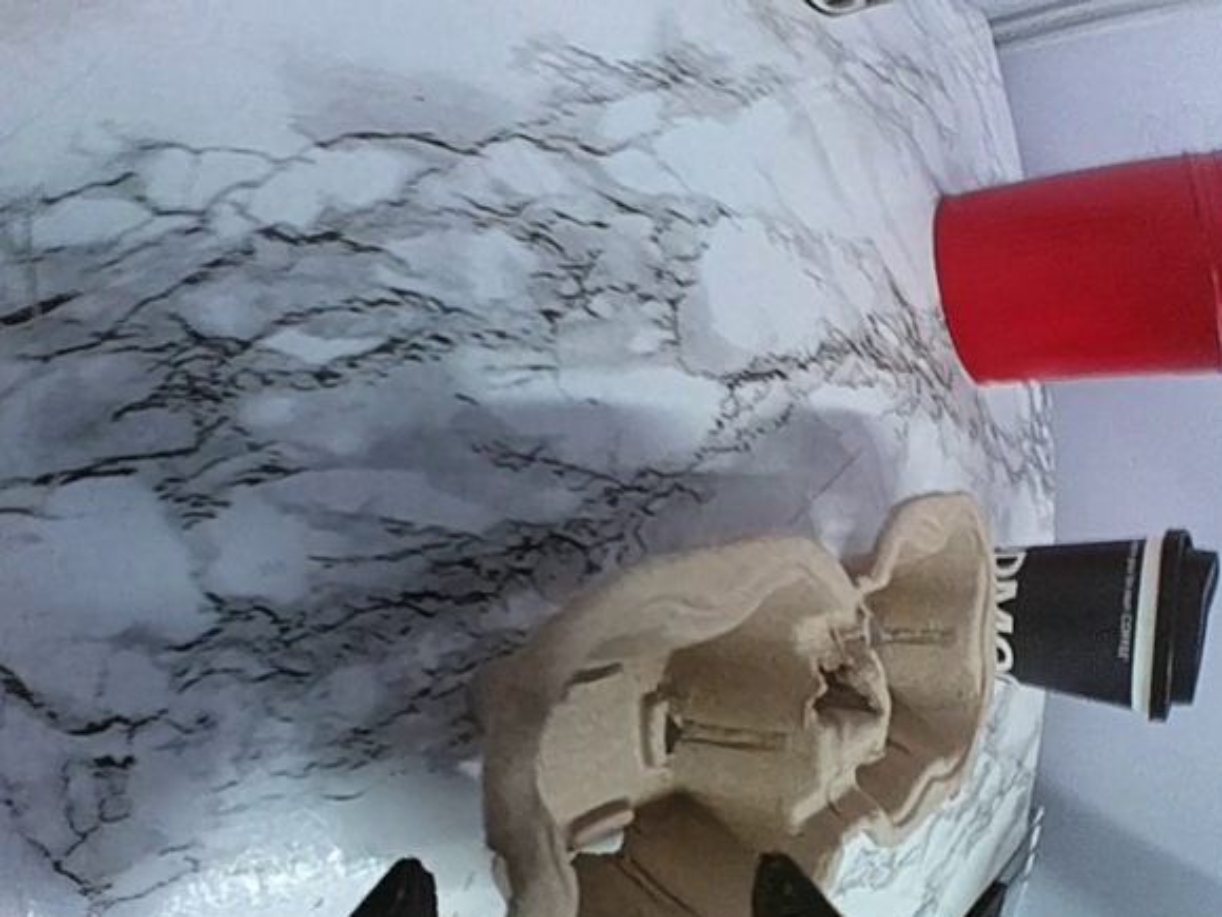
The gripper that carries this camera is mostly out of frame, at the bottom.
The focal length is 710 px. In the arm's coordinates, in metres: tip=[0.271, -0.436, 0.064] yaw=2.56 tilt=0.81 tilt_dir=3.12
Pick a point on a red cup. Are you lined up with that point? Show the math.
Red cup: at (1100, 272)
Spot straight below the gripper: (551, 866)
Gap right in the image ~ 0.270 m
Gap up in the image ~ 0.151 m
Image right, in the arm's axes = (cos(yaw), sin(yaw)) = (cos(2.56), sin(2.56)) = (-0.836, 0.549)
Image up, in the arm's axes = (-sin(yaw), cos(yaw)) = (-0.549, -0.836)
Move = gap right * image right + gap up * image up = 0.270 * (-0.836, 0.549) + 0.151 * (-0.549, -0.836) = (-0.309, 0.022) m
Target = tip + move = (0.271, -0.436) + (-0.309, 0.022) = (-0.038, -0.414) m
Distance to move = sqrt((-0.309)**2 + 0.022**2) = 0.310 m
Lined up (within 0.02 m)? 0.310 >= 0.02, so no
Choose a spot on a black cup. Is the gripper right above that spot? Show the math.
Black cup: at (1105, 620)
Spot straight below the gripper: (551, 866)
Gap right in the image ~ 0.263 m
Gap up in the image ~ 0.002 m
Image right, in the arm's axes = (cos(yaw), sin(yaw)) = (cos(2.56), sin(2.56)) = (-0.836, 0.549)
Image up, in the arm's axes = (-sin(yaw), cos(yaw)) = (-0.549, -0.836)
Move = gap right * image right + gap up * image up = 0.263 * (-0.836, 0.549) + 0.002 * (-0.549, -0.836) = (-0.221, 0.143) m
Target = tip + move = (0.271, -0.436) + (-0.221, 0.143) = (0.050, -0.293) m
Distance to move = sqrt((-0.221)**2 + 0.143**2) = 0.263 m
Lined up (within 0.02 m)? 0.263 >= 0.02, so no
